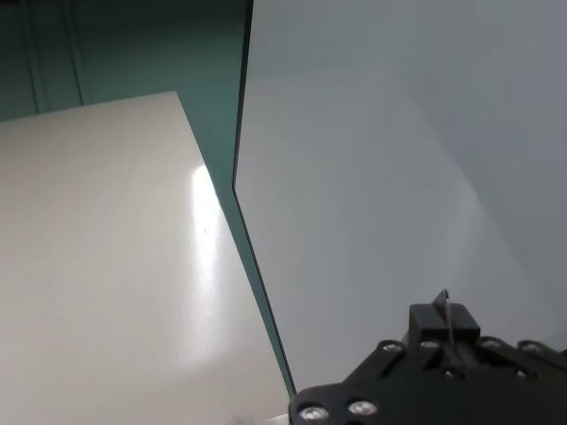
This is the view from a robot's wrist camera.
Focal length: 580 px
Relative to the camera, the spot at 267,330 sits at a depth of 145 centimetres.
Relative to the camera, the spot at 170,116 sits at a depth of 183 centimetres.
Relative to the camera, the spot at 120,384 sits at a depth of 125 centimetres.
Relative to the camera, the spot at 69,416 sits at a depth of 120 centimetres.
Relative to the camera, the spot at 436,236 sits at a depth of 35 centimetres.
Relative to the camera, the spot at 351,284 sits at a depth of 52 centimetres.
